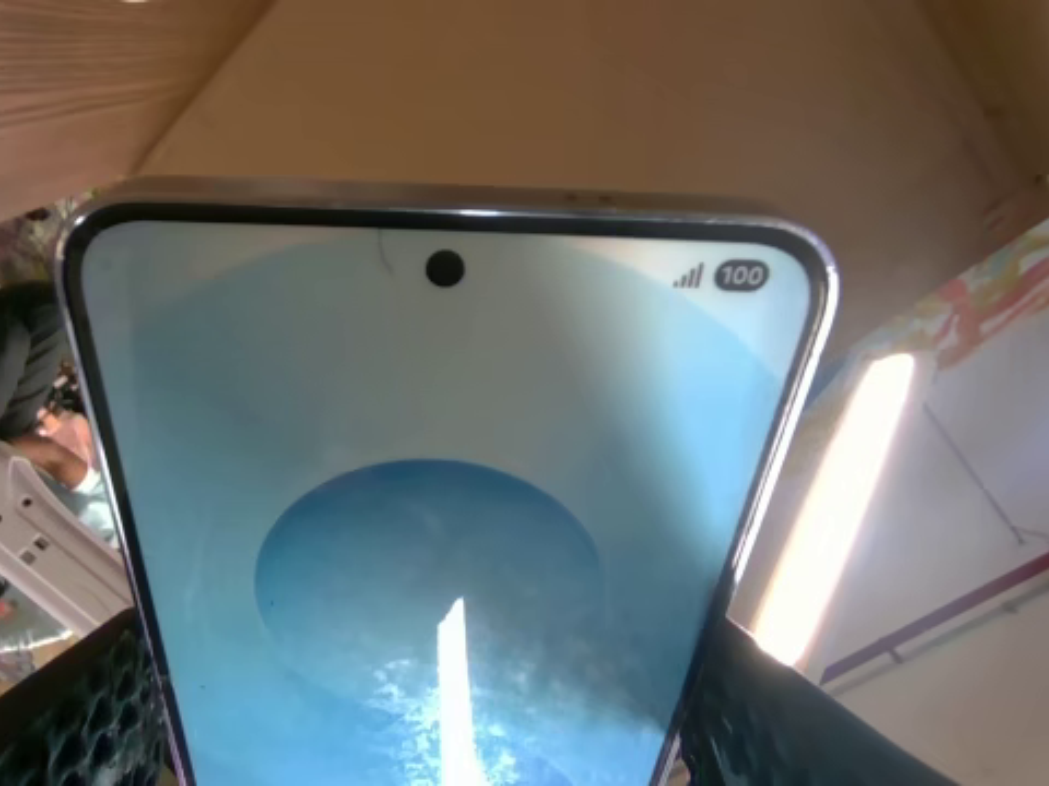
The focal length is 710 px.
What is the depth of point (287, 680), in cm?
9.3
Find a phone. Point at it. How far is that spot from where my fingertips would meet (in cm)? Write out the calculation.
Where the fingertips would meet: pixel (418, 645), depth ≈ 9.5 cm
Phone: pixel (446, 389), depth ≈ 7.2 cm
Ahead = object depth - fingertip depth = 7.2 - 9.5 = -2.3 cm
Right of the fingertips ≈ 0.3 cm
Down from the fingertips ≈ -3.4 cm
Distance = √(ahead² + right² + down²) = √((-2.3)² + 0.3² + (-3.4)²) = 4.1 cm
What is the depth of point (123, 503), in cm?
7.9
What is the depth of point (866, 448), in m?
2.133
